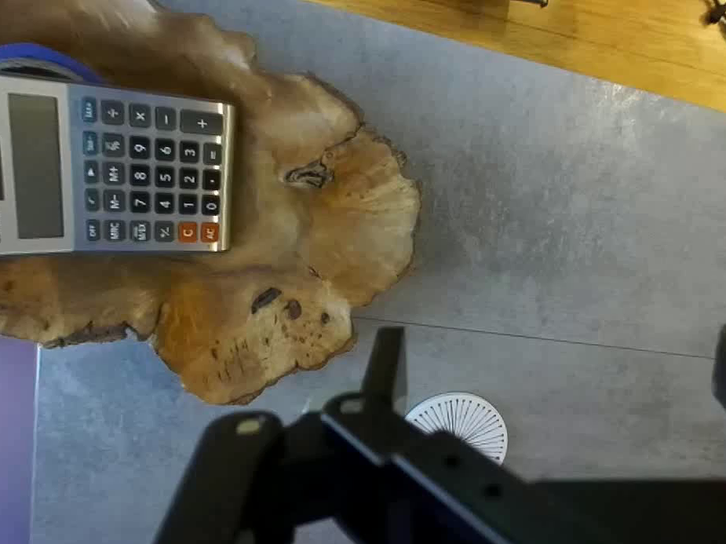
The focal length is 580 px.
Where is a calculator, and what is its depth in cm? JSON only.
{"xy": [93, 163], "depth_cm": 34.7}
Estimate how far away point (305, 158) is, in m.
0.39
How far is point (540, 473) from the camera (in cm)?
54.8
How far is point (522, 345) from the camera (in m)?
0.51
